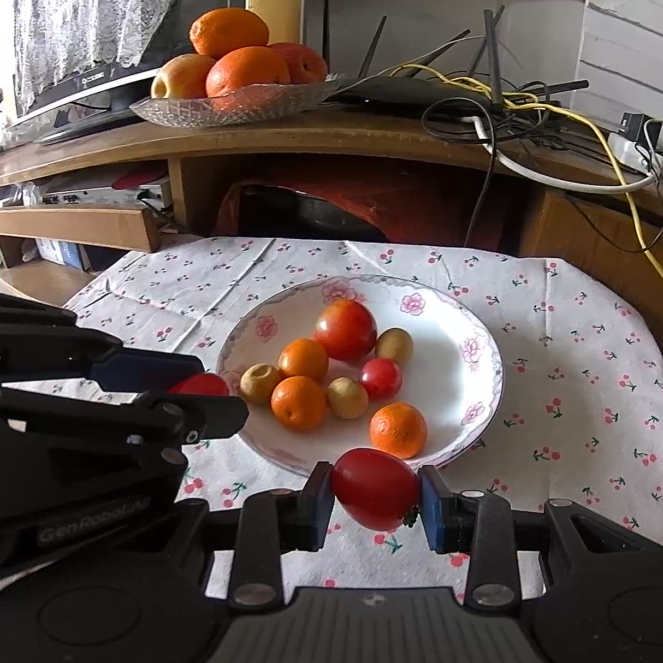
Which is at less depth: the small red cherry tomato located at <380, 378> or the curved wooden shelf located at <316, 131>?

The small red cherry tomato.

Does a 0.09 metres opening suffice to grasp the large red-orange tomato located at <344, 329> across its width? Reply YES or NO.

YES.

